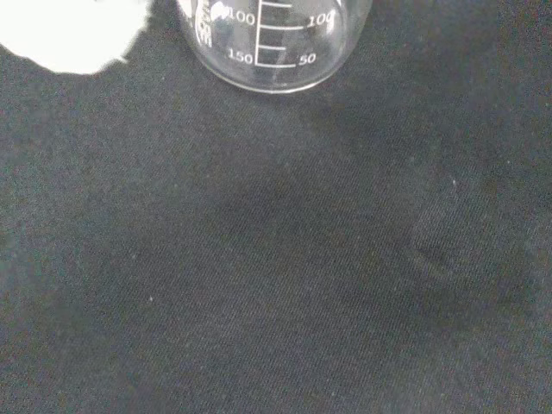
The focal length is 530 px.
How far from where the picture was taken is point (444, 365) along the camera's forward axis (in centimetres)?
15.8

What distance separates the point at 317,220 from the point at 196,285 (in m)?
0.044

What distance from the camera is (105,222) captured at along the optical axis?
16.4 centimetres

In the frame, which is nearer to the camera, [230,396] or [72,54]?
[230,396]

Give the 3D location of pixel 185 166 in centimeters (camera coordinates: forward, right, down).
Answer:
(17.3, -3.0, -1.3)

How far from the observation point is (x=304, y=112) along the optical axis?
0.184 metres

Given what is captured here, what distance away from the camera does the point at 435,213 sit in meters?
0.175

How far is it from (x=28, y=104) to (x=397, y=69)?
0.420 feet

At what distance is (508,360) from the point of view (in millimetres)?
160

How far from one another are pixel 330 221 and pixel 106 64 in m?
0.094

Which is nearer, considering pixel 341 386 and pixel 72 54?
pixel 341 386

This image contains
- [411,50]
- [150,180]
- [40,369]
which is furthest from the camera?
[411,50]

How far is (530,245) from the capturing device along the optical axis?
0.175m

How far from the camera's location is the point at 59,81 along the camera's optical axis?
0.178 metres

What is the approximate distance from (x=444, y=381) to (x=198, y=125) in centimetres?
11.2

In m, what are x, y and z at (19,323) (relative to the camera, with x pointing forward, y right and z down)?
(0.151, -0.074, 0.033)

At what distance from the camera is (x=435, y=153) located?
183 millimetres

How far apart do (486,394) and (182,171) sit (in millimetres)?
115

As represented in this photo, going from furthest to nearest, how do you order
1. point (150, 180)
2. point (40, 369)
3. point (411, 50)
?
point (411, 50) > point (150, 180) > point (40, 369)

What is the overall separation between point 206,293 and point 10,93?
0.093m

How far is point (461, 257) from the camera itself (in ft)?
0.559

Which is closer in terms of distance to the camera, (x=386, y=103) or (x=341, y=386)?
(x=341, y=386)

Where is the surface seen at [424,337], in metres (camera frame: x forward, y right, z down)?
(0.161, 0.044, 0.040)
